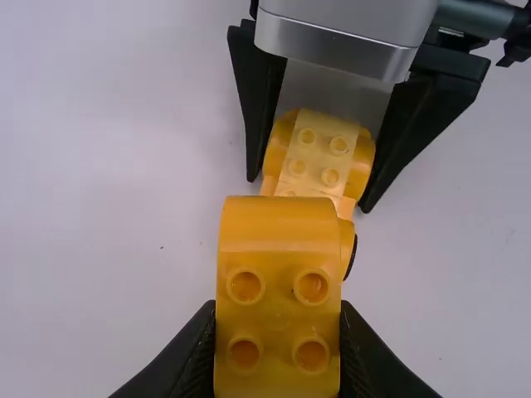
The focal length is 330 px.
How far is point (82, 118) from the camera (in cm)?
20.7
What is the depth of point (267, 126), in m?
0.16
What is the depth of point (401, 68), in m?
0.09
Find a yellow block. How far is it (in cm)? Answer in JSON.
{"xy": [280, 273], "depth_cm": 8.4}
